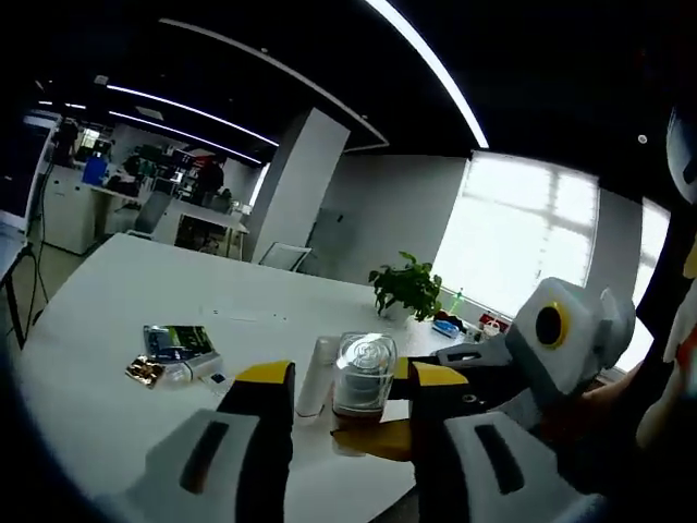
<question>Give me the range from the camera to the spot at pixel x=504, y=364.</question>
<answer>12.3 centimeters.</answer>
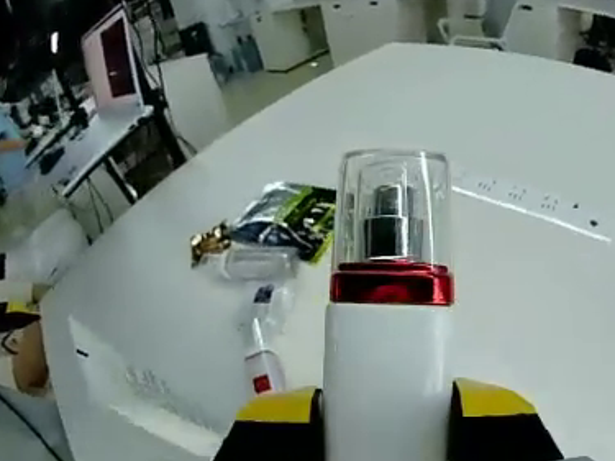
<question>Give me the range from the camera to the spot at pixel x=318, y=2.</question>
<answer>267.8 centimeters.</answer>
